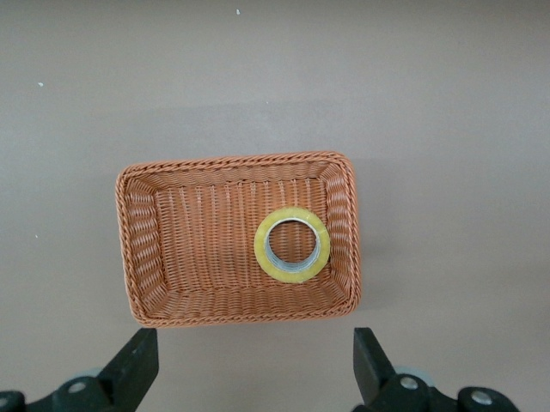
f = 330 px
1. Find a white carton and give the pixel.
I don't see any white carton in this image.
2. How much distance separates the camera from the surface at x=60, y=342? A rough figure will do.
22 inches.
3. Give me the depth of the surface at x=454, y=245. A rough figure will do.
21 inches.
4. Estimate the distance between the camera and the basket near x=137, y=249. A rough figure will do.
19 inches.
